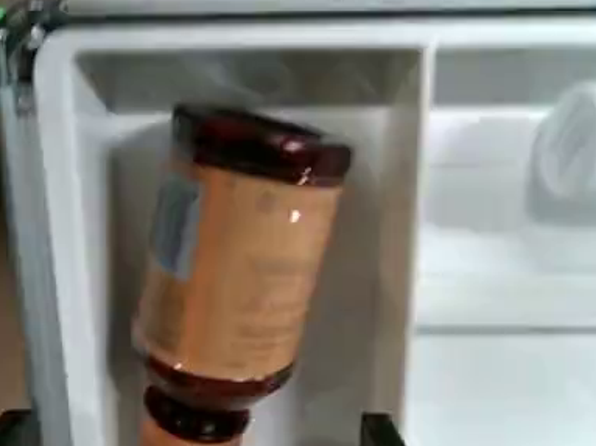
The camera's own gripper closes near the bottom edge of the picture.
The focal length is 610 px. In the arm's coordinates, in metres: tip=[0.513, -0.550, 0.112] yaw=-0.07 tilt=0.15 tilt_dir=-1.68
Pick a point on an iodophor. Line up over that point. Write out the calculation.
Iodophor: at (240, 269)
Going straight down, the gripper lands at: (201, 426)
Gap right in the picture ≈ 0.011 m
Gap up in the picture ≈ 0.047 m
Picture right, in the arm's axes = (cos(yaw), sin(yaw)) = (cos(-0.07), sin(-0.07)) = (0.998, -0.070)
Picture up, in the arm's axes = (-sin(yaw), cos(yaw)) = (0.070, 0.998)
Move = gap right × picture right + gap up × picture up = 0.011 × (0.998, -0.070) + 0.047 × (0.070, 0.998) = (0.014, 0.046) m
Goal = tip + move = (0.513, -0.550) + (0.014, 0.046) = (0.527, -0.504) m
Distance to move = √(0.014² + 0.046²) = 0.048 m
Lined up already (within 0.02 m)? 0.048 ≥ 0.02, so no
